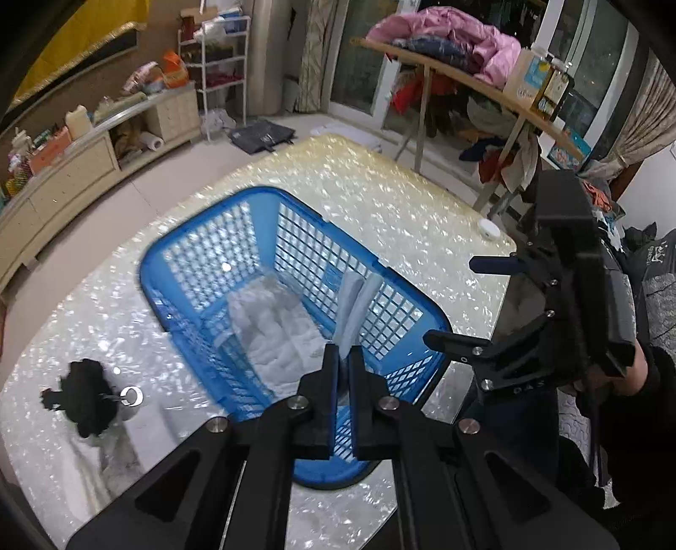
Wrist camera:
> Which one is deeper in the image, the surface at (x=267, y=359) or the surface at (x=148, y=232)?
surface at (x=148, y=232)
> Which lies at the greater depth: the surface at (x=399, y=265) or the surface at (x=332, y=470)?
surface at (x=399, y=265)
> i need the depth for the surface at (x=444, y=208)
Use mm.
534
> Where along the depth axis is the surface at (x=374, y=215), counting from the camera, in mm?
472
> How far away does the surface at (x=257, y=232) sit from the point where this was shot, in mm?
301
